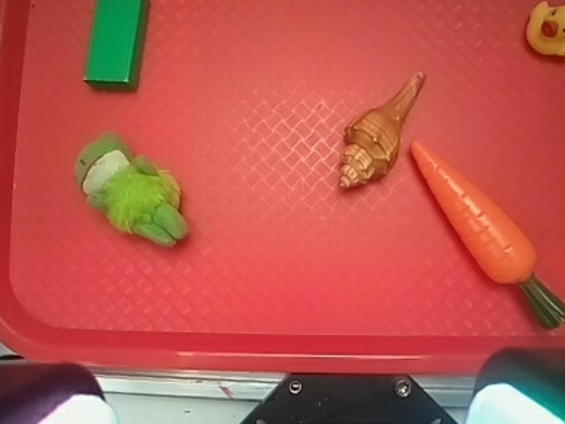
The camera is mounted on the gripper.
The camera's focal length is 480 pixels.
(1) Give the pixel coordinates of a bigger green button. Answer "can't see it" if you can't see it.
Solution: can't see it
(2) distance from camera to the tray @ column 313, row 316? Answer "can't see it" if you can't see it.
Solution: 27.1 cm
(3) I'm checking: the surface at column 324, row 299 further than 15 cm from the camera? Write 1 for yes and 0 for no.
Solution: 1
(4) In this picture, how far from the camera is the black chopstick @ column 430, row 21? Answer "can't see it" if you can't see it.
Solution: can't see it
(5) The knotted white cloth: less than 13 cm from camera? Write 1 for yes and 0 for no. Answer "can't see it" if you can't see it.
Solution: can't see it
